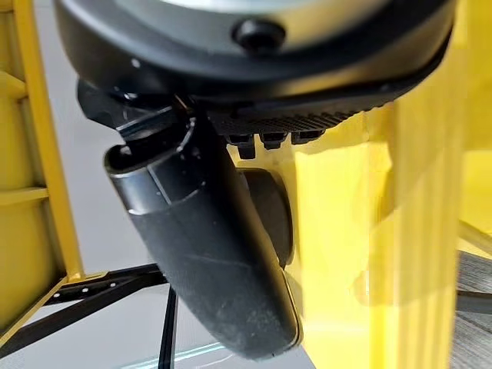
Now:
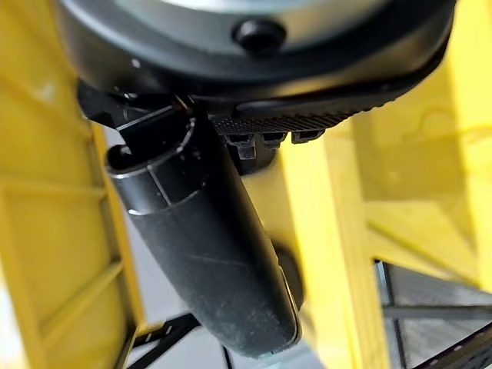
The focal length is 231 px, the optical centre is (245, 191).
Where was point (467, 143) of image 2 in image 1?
out of view
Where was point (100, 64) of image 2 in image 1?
on the gripper
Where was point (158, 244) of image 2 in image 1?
on the gripper
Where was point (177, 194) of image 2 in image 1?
on the gripper
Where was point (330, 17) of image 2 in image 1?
on the gripper
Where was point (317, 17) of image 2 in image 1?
on the gripper
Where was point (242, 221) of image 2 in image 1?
on the gripper
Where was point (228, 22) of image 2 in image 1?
on the gripper
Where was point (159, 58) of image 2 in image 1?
on the gripper
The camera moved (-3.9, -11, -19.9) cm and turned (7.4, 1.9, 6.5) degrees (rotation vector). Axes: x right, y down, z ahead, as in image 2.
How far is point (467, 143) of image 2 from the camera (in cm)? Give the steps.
Match in image 1: out of view, so can't triangulate
Depth ≈ 42.7 cm
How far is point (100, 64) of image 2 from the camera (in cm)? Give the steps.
Match in image 1: it moves with the camera, so can't triangulate
Depth ≈ 4.9 cm
